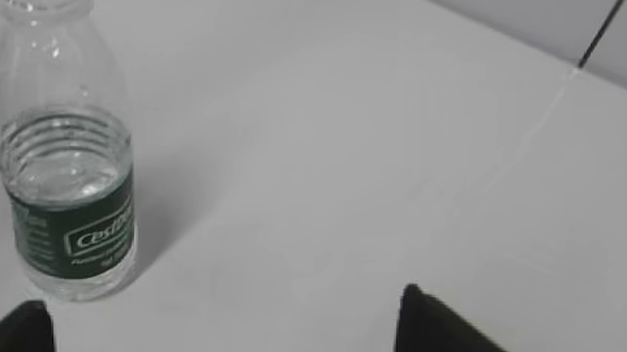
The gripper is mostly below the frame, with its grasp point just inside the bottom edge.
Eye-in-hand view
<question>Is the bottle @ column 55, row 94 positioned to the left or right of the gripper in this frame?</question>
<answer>left</answer>
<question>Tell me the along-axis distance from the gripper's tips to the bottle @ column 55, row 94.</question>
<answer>approximately 13.7 centimeters</answer>
